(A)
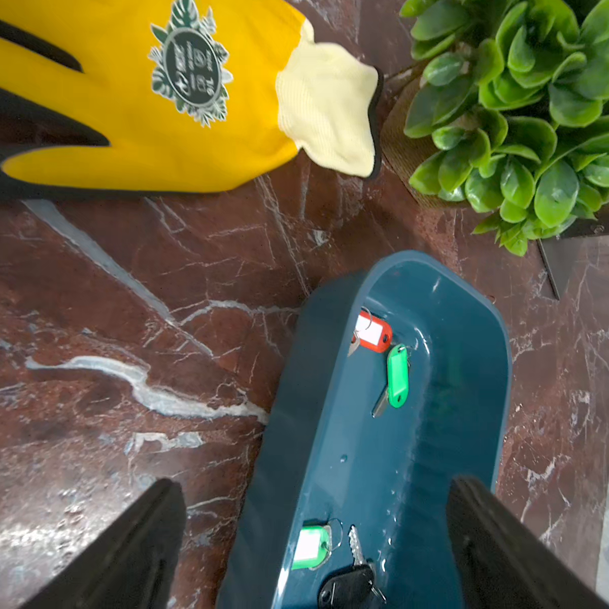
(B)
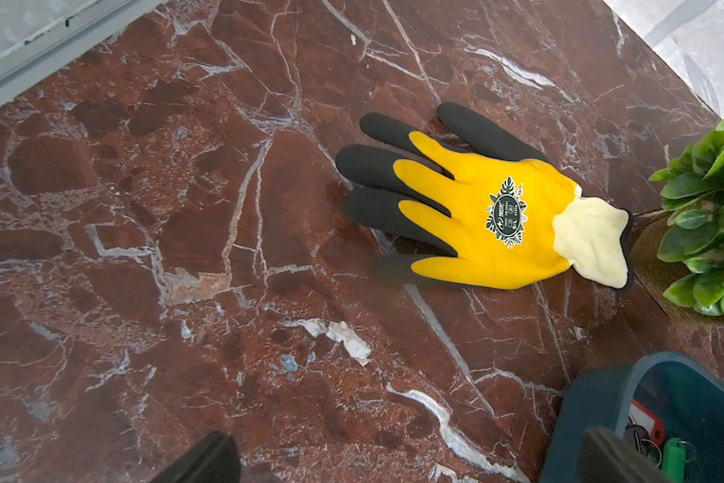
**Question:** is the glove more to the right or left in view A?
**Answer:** left

